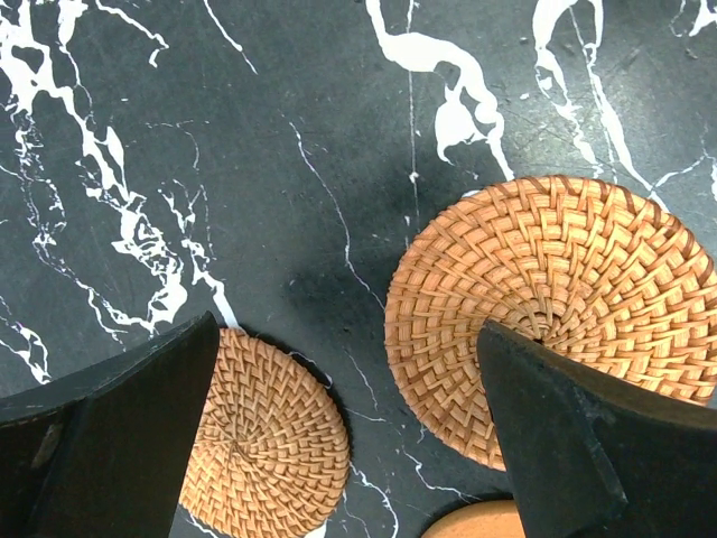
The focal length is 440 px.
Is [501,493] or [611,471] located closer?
[611,471]

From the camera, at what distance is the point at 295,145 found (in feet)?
0.53

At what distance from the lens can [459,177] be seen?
14.9cm

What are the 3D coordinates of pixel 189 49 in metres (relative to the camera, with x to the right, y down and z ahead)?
(-0.061, -0.084, 0.166)

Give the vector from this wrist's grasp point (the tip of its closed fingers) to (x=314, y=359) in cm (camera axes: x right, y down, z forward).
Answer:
(-1.3, 1.6, 2.8)

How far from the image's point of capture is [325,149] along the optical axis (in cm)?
16.0

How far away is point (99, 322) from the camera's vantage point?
0.665 ft

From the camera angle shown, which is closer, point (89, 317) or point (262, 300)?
point (262, 300)

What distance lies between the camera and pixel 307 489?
0.600 feet

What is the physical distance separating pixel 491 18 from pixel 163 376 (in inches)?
5.61

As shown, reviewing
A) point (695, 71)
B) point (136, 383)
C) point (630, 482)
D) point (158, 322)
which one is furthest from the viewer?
point (158, 322)

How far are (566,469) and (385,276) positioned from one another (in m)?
0.09

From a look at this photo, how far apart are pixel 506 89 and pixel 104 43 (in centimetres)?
15.7

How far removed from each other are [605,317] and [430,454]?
8.3cm

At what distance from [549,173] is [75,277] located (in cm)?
20.3

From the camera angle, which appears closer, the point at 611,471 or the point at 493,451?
the point at 611,471

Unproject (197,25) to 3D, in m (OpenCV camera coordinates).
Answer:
(-0.057, -0.093, 0.163)

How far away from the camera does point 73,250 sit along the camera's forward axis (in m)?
0.20

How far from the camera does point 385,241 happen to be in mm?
161

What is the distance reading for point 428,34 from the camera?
14.3 centimetres

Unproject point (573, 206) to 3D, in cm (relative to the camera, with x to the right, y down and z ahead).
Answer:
(7.0, -2.1, 13.8)

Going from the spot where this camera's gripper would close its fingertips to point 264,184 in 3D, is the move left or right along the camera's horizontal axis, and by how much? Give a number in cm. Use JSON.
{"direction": "left", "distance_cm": 3.1}

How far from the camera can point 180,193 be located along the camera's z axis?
17.9 centimetres

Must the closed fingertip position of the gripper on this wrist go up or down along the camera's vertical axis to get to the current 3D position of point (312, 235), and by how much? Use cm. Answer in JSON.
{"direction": "up", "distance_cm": 3.3}

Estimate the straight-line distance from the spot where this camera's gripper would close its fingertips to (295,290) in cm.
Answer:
3.4

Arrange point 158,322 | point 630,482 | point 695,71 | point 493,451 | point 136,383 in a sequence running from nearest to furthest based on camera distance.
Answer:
point 630,482 < point 136,383 < point 695,71 < point 493,451 < point 158,322

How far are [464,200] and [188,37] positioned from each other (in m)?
0.12
